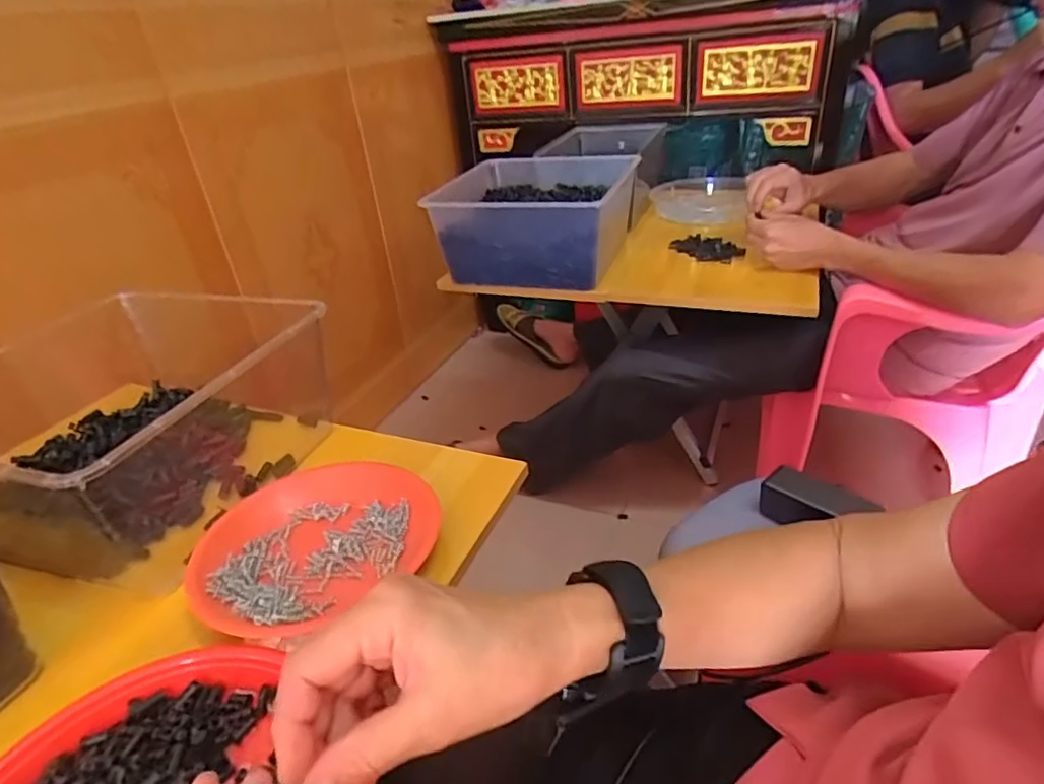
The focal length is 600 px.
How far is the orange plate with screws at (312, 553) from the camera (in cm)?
50.7
